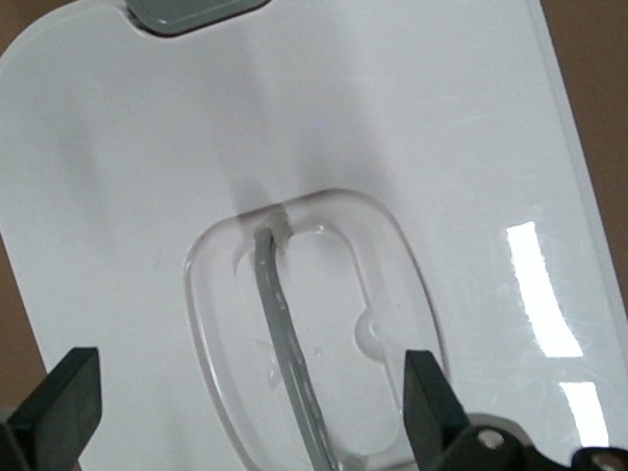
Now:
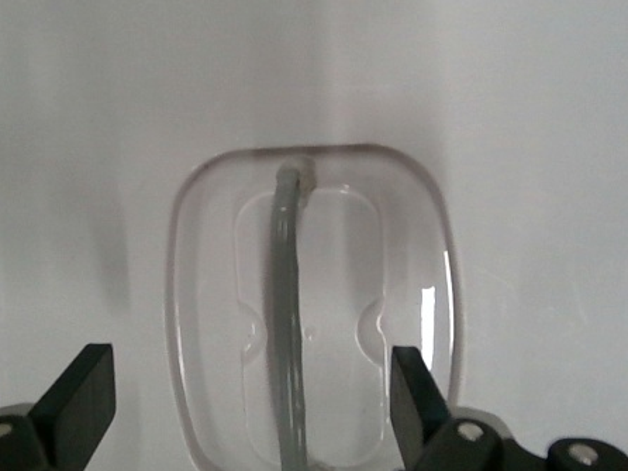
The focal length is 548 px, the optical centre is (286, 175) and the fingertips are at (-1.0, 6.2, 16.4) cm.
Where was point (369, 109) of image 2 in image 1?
[319, 164]
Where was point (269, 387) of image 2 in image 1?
[290, 404]
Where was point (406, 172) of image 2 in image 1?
[363, 204]
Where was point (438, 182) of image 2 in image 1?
[389, 208]
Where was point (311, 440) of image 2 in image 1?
[341, 437]
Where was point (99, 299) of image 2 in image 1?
[141, 357]
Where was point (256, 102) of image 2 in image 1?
[229, 179]
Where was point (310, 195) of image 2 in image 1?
[287, 242]
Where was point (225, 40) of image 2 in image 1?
[192, 138]
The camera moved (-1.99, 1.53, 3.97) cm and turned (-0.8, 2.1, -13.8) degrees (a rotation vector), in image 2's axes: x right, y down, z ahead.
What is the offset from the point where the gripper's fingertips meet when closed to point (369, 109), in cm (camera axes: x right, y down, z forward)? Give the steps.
In image 1: (319, 164)
Lens distortion: small
With the camera's turn undone = (319, 164) rotated by (0.8, -2.1, 13.8) degrees = (302, 162)
Parallax in x = 302 - 369 = -67 px
Pixels from centre = 302 - 286 = 16 px
Depth = (focal length · move right - pixels from centre · move ahead) / parallax = (548 · (-1.99) - 16 · 3.97) / (-67) = (-1090.52 - 63.52) / (-67) = -1154.04 / (-67) = 17.2 cm
Right of the camera = (x - centre x) · depth / focal length = (369 - 286) · 17.2 / 548 = 2.6 cm
Down from the camera = (y - centre y) · depth / focal length = (109 - 175) · 17.2 / 548 = -2.1 cm
From the fingertips = (right, down, depth) - fingertips = (2.6, -2.1, 17.2) - (-1.0, 6.2, 16.4) = (3.6, -8.3, 0.8) cm
Between the fingers? no
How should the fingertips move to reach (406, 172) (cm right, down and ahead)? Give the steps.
In image 1: (363, 204)
Lens distortion: small
With the camera's turn undone = (363, 204) rotated by (0.8, -2.1, 13.8) degrees = (335, 211)
Parallax in x = 335 - 406 = -71 px
Pixels from centre = 335 - 286 = 49 px
Depth = (focal length · move right - pixels from centre · move ahead) / parallax = (548 · (-1.99) - 49 · 3.97) / (-71) = (-1090.52 - 194.53) / (-71) = -1285.05 / (-71) = 18.1 cm
Right of the camera = (x - centre x) · depth / focal length = (406 - 286) · 18.1 / 548 = 4.0 cm
Down from the camera = (y - centre y) · depth / focal length = (172 - 175) · 18.1 / 548 = -0.1 cm
From the fingertips = (right, down, depth) - fingertips = (4.0, -0.1, 18.1) - (-1.0, 6.2, 16.4) = (5.0, -6.3, 1.7) cm
Between the fingers? no
